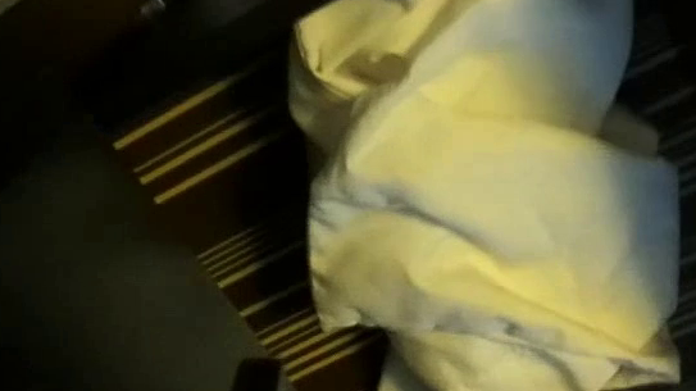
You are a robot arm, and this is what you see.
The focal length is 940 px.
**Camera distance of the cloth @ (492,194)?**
46.1 centimetres

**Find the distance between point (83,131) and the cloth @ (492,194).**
20.8 centimetres

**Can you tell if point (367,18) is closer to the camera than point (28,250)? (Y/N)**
N

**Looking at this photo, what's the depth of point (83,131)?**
33.4 centimetres

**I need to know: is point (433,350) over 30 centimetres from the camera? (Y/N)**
Y

